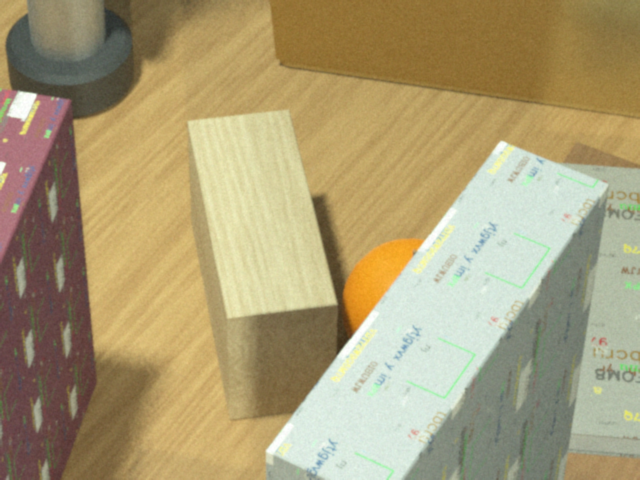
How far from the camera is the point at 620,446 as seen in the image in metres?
1.23

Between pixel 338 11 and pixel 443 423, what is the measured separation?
55.2cm

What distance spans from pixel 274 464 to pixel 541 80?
594mm

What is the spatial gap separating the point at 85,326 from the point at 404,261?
178mm

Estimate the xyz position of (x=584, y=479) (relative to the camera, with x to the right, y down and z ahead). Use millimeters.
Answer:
(144, 131, 1218)

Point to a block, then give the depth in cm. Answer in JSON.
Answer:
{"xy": [260, 261], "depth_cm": 121.0}

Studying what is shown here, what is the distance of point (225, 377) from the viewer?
4.056 feet

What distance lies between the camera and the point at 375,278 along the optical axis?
4.028 ft

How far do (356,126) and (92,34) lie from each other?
0.575 ft

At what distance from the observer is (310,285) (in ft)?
3.93

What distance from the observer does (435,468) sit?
34.76 inches

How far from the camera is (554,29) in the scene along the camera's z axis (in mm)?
1348

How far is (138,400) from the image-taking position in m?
1.25

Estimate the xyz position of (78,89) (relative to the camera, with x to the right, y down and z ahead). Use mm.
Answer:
(-151, -94, 1390)

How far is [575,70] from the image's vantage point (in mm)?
1383

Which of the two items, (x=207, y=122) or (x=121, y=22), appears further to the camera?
(x=121, y=22)

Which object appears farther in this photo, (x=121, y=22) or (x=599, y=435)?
(x=121, y=22)
